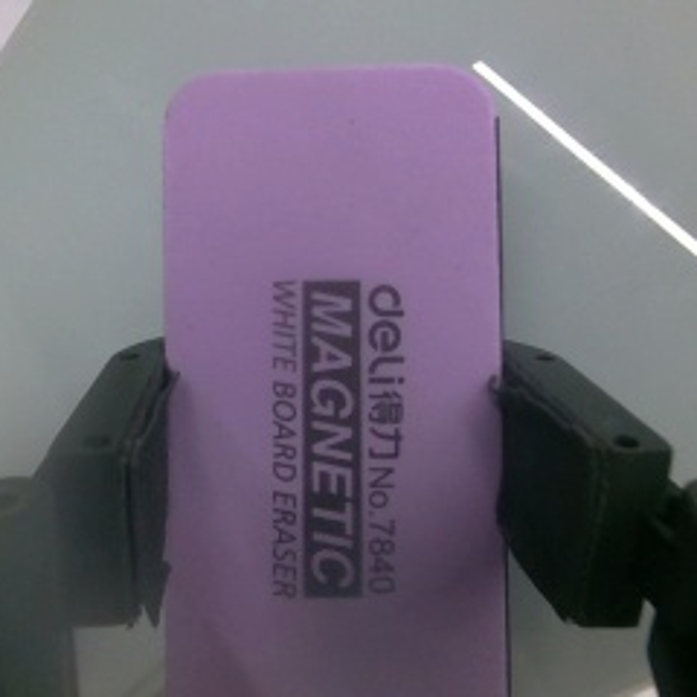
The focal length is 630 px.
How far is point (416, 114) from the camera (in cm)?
8.1
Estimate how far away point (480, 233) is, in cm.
8.0
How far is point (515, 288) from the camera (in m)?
0.12
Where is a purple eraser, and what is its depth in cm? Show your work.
Position in the image: (335, 544)
Edge pixels: (181, 381), (489, 381)
Apparent size = 489 - 181 = 308 px
Physical size ~ 3.9 cm
Depth = focal length * physical size / apparent size = 630 * 3.9 / 308 = 8.0 cm
